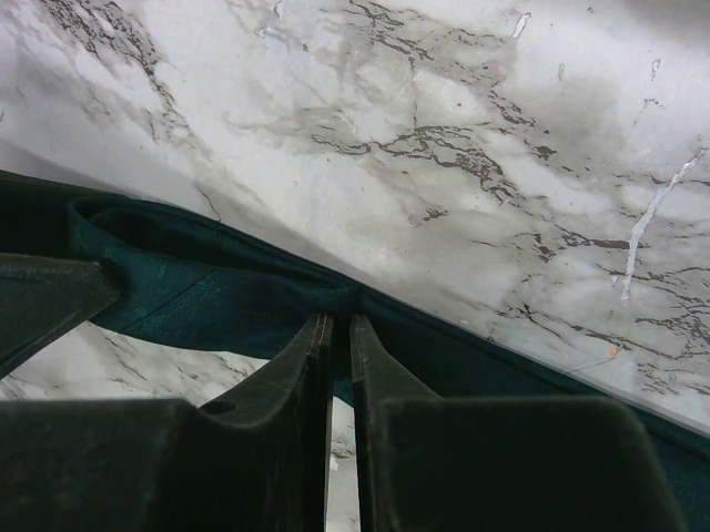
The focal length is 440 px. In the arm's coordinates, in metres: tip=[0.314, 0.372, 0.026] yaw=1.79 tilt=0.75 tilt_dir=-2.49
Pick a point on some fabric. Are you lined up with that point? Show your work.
Fabric: pixel (205, 287)
Where the gripper would land if lowered straight down: (342, 325)
Gap right in the picture: about -0.039 m
Gap up in the picture: about 0.015 m
Picture right, in the arm's axes = (cos(yaw), sin(yaw)) = (cos(1.79), sin(1.79)) = (-0.217, 0.976)
Picture up, in the arm's axes = (-sin(yaw), cos(yaw)) = (-0.976, -0.217)
Move = gap right * picture right + gap up * picture up = -0.039 * (-0.217, 0.976) + 0.015 * (-0.976, -0.217) = (-0.006, -0.041) m
Target = tip + move = (0.314, 0.372) + (-0.006, -0.041) = (0.308, 0.331) m
Distance to move = sqrt((-0.006)^2 + (-0.041)^2) = 0.041 m
Lined up (within 0.02 m)? 0.041 >= 0.02, so no
